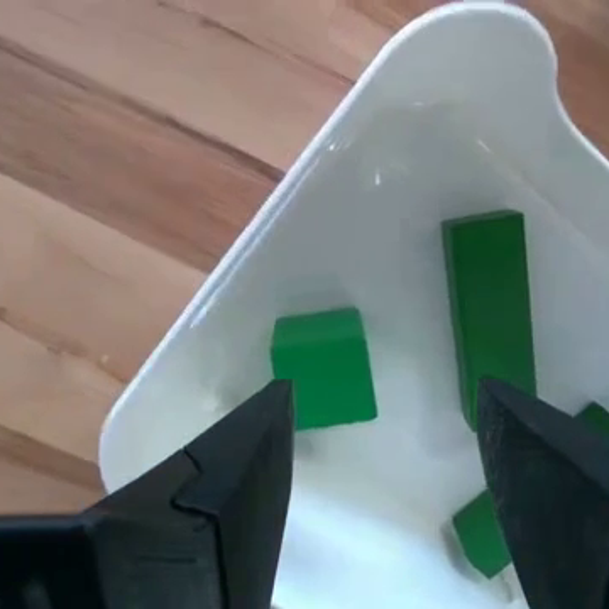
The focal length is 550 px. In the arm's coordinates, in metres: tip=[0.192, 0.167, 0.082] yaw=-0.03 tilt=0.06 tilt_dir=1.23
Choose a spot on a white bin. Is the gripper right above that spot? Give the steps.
White bin: at (345, 220)
Where the gripper would land: (363, 277)
Gap right in the picture ≈ -0.007 m
Gap up in the picture ≈ 0.021 m
Picture right, in the arm's axes = (cos(yaw), sin(yaw)) = (cos(-0.03), sin(-0.03)) = (1.000, -0.030)
Picture up, in the arm's axes = (-sin(yaw), cos(yaw)) = (0.030, 1.000)
Move = gap right · picture right + gap up · picture up = -0.007 · (1.000, -0.030) + 0.021 · (0.030, 1.000) = (-0.006, 0.021) m
Target = tip + move = (0.192, 0.167) + (-0.006, 0.021) = (0.186, 0.188) m
Distance to move = √((-0.006)² + 0.021²) = 0.022 m
Lined up (within 0.02 m)? 0.022 ≥ 0.02, so no
